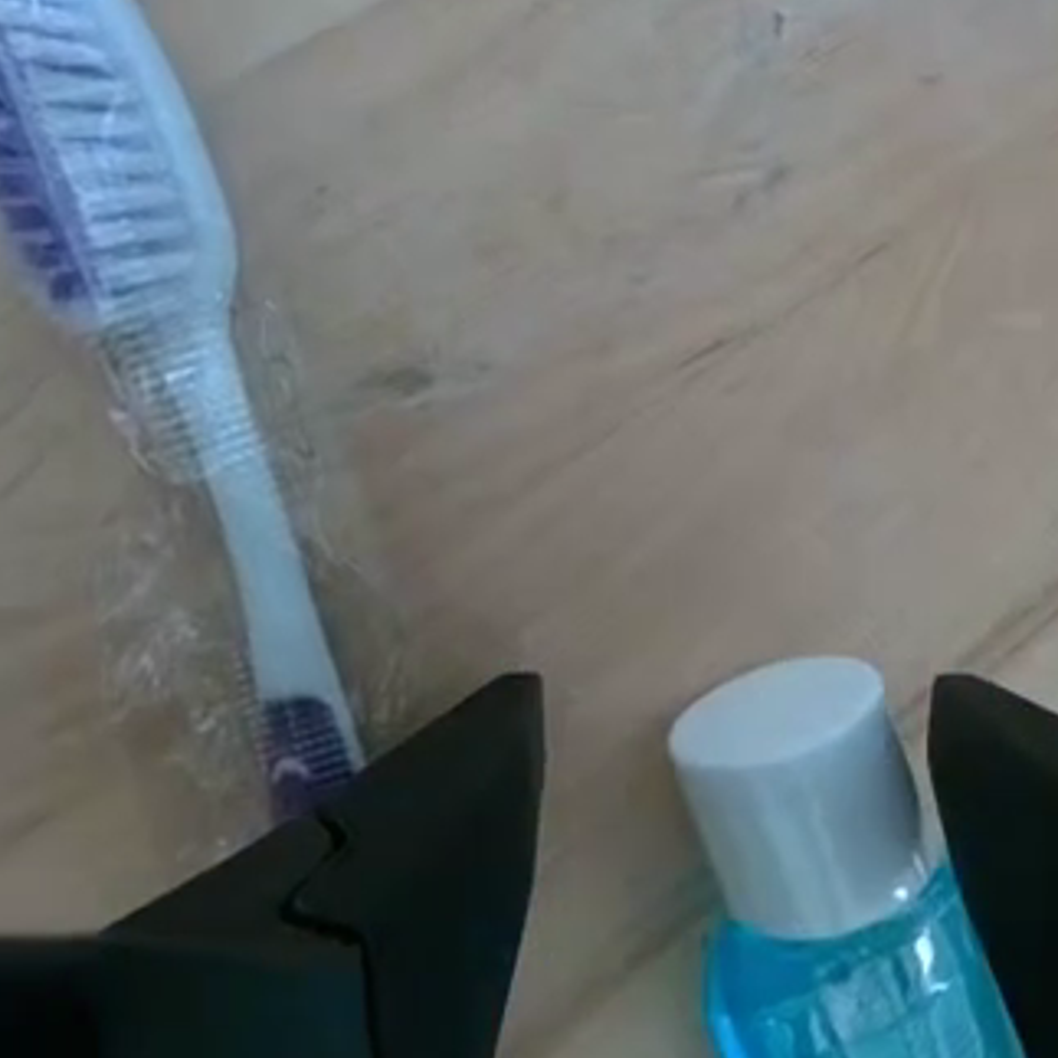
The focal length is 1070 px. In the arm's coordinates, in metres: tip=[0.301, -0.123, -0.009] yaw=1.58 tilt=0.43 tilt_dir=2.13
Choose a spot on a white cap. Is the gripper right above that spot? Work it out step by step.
White cap: at (836, 908)
Going straight down, the gripper lands at: (729, 709)
Offset right in the image ≈ 0.003 m
Offset up in the image ≈ -0.015 m
Image right, in the arm's axes = (cos(yaw), sin(yaw)) = (cos(1.58), sin(1.58)) = (-0.009, 1.000)
Image up, in the arm's axes = (-sin(yaw), cos(yaw)) = (-1.000, -0.009)
Move = offset right * image right + offset up * image up = 0.003 * (-0.009, 1.000) + (-0.015) * (-1.000, -0.009) = (0.015, 0.003) m
Target = tip + move = (0.301, -0.123) + (0.015, 0.003) = (0.316, -0.120) m
Distance to move = sqrt(0.015^2 + 0.003^2) = 0.015 m
Lined up (within 0.02 m)? 0.015 < 0.02, so yes
